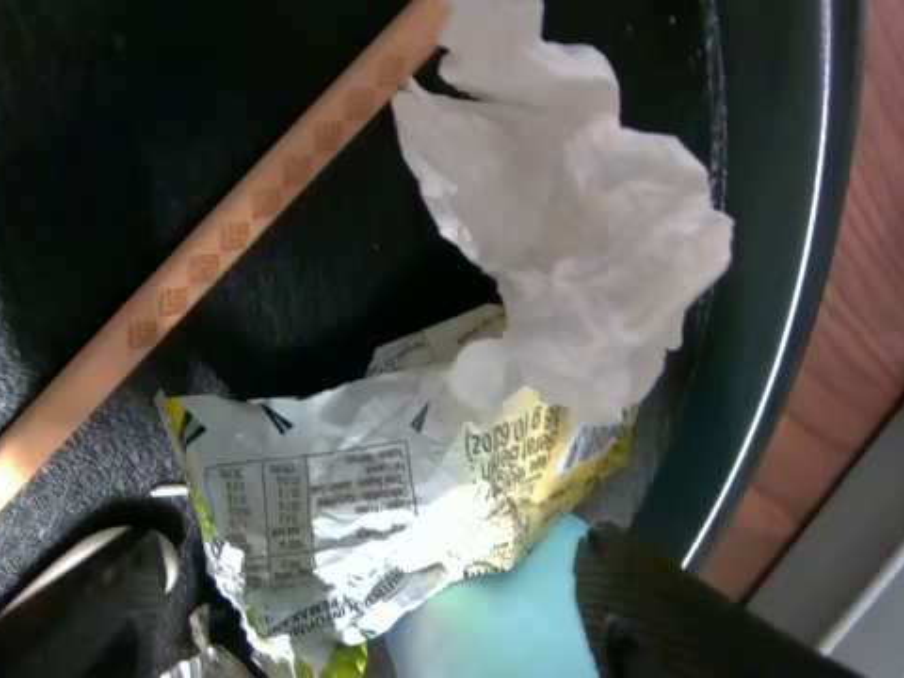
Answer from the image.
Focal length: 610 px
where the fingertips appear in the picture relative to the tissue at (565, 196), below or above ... below
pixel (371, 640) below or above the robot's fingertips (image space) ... below
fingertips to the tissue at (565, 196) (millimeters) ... 61
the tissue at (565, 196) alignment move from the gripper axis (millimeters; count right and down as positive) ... (28, -53)
